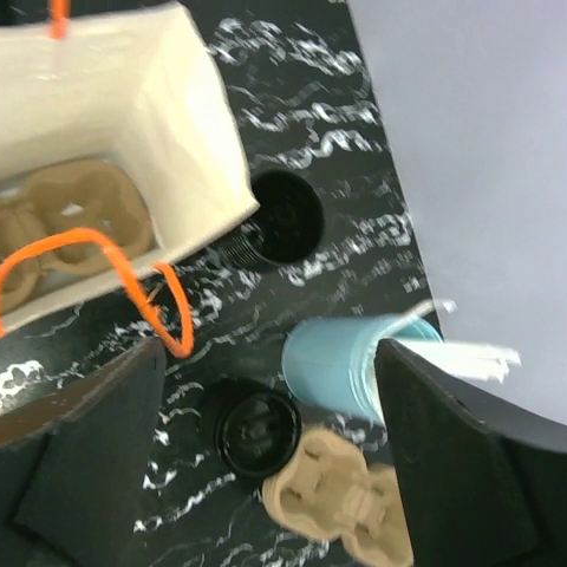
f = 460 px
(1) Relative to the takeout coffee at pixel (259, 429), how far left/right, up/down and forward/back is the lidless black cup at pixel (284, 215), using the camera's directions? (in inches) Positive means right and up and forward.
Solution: 1.0, 8.5, 0.2
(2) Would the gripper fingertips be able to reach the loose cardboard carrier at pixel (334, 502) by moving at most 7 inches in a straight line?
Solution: No
